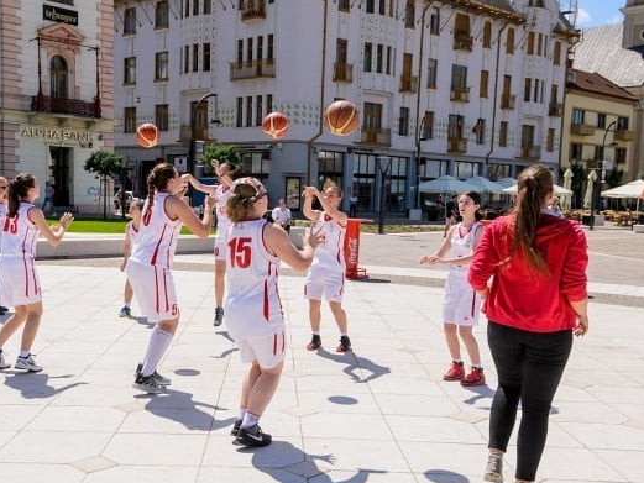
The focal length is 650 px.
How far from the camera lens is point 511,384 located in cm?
395

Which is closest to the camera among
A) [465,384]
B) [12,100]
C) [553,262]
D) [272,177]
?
[553,262]

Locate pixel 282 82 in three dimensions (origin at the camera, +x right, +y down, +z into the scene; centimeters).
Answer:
(-234, -915, 3767)

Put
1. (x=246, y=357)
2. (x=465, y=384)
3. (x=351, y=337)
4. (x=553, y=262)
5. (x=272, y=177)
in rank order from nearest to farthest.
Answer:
1. (x=553, y=262)
2. (x=246, y=357)
3. (x=465, y=384)
4. (x=351, y=337)
5. (x=272, y=177)

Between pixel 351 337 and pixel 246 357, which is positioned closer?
pixel 246 357

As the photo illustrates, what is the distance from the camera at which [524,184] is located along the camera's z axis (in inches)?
147

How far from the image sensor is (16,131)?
29439mm

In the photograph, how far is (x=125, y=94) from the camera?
44.8 meters

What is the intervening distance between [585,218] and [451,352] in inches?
1485

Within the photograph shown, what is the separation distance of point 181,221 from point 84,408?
1.76 meters

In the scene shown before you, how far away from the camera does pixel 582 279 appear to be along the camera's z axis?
3709mm

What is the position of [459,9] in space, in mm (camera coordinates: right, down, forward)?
(9240, -15820, 45721)

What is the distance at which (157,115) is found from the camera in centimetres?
4293

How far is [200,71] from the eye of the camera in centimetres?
4092

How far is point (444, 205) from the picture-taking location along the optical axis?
4409cm

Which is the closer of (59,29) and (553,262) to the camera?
(553,262)

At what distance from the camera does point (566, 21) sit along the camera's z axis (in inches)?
2154

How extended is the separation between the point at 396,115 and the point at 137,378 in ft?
126

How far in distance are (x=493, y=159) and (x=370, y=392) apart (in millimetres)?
46131

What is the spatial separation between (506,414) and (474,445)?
0.95 m

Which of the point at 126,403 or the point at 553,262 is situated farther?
the point at 126,403

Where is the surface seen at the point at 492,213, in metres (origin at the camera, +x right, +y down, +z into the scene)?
(2.36, -0.39, 9.34)

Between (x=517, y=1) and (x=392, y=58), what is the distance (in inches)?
571
